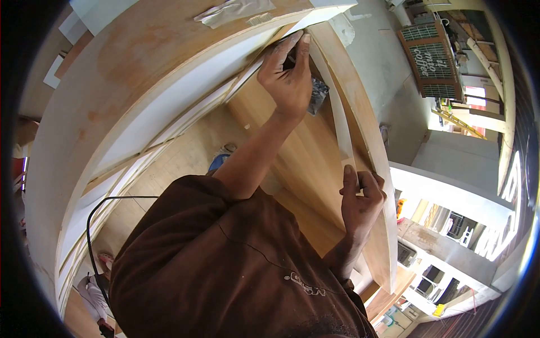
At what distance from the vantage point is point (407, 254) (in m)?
1.95

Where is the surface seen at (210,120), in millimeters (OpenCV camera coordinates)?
(-464, -323, 1117)

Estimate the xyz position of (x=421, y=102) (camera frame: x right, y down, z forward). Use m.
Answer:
(2.818, -1.240, 2.306)

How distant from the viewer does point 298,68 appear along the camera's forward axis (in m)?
0.23

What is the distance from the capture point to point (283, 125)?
0.946 feet

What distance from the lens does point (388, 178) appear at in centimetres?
34.2

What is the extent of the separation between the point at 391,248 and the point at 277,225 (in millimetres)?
451

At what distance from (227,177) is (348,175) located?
0.709 feet

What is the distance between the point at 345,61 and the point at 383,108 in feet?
7.72

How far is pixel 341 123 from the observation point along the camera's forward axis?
26.8 centimetres

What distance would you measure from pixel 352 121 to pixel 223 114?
101.9cm

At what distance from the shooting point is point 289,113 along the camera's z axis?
273 mm

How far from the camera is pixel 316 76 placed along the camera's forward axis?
257mm

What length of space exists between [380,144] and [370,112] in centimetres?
7.0

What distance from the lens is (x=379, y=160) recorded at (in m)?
0.31

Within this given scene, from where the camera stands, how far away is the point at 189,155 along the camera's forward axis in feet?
3.67

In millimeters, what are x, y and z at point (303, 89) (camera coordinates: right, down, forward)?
(41, -118, 247)

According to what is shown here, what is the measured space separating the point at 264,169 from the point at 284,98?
13.5 centimetres
